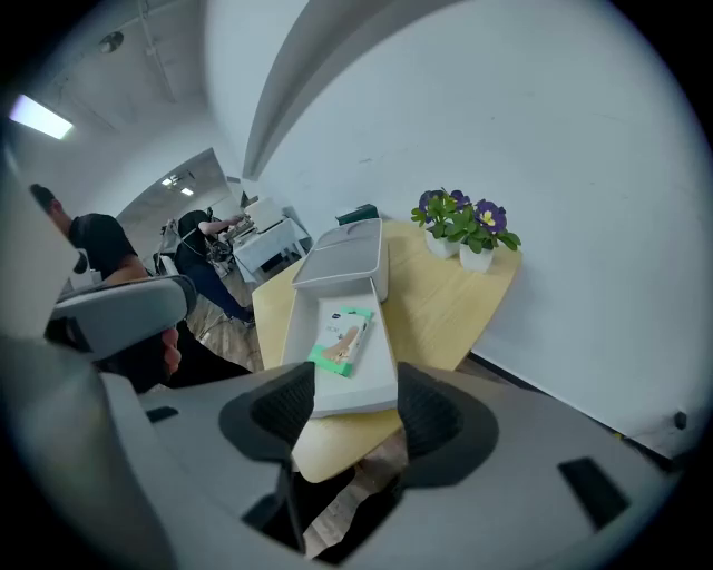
Question: Order the surface at [400, 327] and the surface at [276, 226] by distance to the camera: which is closest?
Answer: The surface at [400, 327]

Question: Tell me: the surface at [246, 192] or the surface at [263, 357], which is nearer the camera?
Answer: The surface at [263, 357]

Question: Does the surface at [402, 231] appear closer to the camera than the surface at [320, 347] in this picture? Write 1 for yes and 0 for no.
Answer: 0

Question: Depth reading at the surface at [295, 345]?
Answer: Roughly 27.9 cm

Question: Quick check: how far is the surface at [263, 357] from the surface at [246, 192]?
Answer: Roughly 269.0 cm

Question: Find the distance between the surface at [400, 327] and the surface at [320, 347].
Answer: Roughly 14.1 cm

